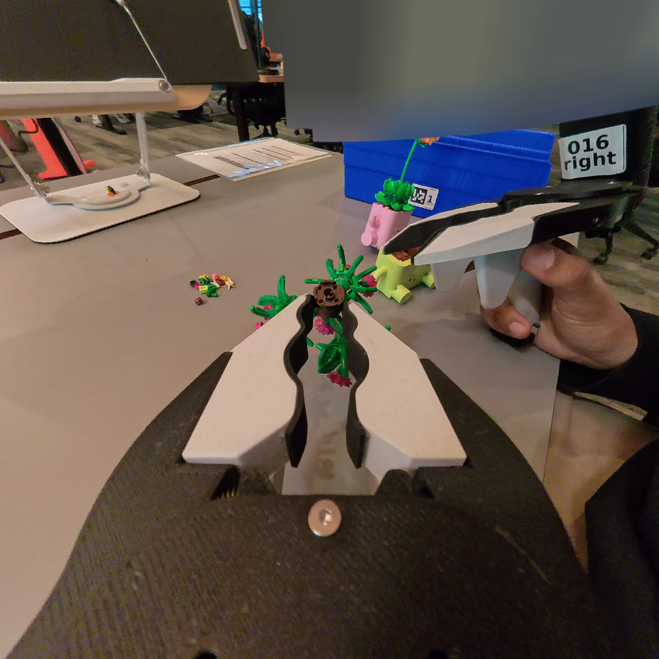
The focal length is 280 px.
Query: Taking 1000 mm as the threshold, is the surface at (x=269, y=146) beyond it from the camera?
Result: No.
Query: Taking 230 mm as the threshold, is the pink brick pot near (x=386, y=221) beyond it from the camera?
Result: Yes.
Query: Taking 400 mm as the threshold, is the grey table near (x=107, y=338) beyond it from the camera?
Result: No.
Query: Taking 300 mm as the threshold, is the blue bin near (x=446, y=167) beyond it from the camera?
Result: Yes.
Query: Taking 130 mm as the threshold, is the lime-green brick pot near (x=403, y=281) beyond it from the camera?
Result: Yes.
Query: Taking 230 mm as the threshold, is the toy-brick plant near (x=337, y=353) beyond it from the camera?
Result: No.
